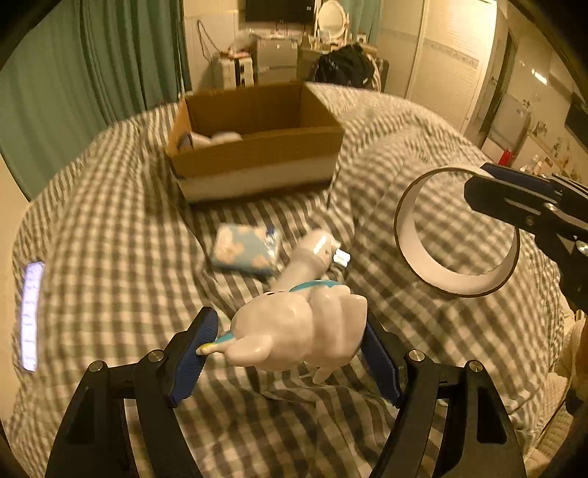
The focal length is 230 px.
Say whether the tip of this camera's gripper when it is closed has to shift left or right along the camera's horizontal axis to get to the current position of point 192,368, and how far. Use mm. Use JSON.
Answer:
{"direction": "left", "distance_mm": 37}

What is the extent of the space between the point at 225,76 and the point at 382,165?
178.9cm

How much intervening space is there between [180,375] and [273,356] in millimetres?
38

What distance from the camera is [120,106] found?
1378mm

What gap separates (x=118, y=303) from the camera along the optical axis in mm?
151

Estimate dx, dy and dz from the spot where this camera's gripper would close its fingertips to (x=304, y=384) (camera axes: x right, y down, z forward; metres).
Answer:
(0.017, 0.082, 0.041)

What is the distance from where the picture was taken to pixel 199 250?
25.1 centimetres

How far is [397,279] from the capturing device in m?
0.197

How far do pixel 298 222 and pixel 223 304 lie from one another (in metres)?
0.137

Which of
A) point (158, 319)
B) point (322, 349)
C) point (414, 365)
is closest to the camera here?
point (414, 365)

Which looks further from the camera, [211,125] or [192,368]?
[211,125]

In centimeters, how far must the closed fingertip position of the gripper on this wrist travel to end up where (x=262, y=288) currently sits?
11.2

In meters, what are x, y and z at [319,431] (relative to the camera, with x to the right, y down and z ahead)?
(0.025, 0.128, 0.120)

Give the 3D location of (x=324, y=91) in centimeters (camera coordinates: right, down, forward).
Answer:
(11.4, -45.5, 52.4)

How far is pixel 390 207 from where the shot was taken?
0.791ft

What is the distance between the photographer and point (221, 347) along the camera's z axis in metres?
0.085

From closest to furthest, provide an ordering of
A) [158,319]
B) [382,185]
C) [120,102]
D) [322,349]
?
[322,349], [158,319], [382,185], [120,102]

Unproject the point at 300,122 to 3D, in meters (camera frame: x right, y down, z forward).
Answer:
(0.031, -0.247, 0.387)

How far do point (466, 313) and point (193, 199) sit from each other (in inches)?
12.89

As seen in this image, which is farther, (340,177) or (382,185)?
(340,177)

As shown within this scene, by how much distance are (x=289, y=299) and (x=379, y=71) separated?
9.643 ft

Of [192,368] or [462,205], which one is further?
[462,205]

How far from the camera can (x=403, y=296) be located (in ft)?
0.594

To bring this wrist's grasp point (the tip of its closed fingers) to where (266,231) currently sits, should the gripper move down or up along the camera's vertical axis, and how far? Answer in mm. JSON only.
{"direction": "up", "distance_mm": 56}

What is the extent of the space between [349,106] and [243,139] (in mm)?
466

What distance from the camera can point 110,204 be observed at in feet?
0.685

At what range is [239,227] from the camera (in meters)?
0.261
